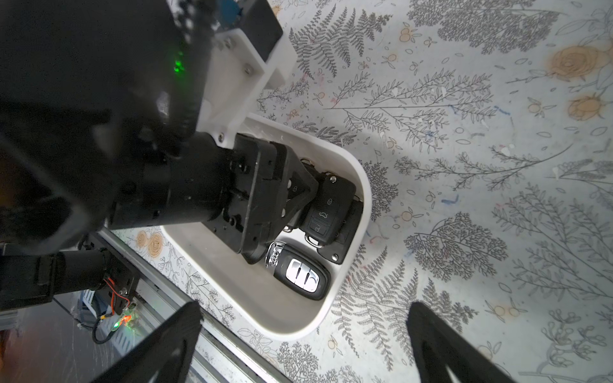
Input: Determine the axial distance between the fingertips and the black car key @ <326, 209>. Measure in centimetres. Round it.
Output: About 12 cm, forward only.
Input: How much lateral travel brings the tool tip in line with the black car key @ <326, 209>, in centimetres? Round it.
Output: Close to 2 cm to the right.
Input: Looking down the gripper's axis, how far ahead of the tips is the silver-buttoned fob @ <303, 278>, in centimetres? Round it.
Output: About 10 cm.
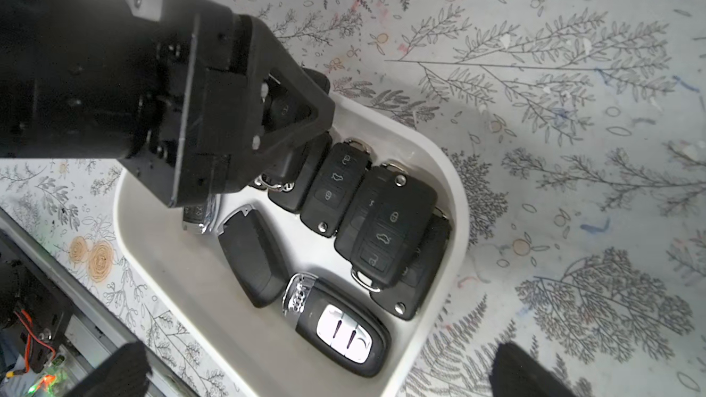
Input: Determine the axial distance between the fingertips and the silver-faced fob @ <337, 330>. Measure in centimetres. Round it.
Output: About 10 cm, forward only.
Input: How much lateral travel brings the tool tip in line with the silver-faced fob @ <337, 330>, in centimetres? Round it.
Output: Close to 1 cm to the right.
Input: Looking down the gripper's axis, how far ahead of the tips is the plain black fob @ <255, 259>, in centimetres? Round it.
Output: About 15 cm.
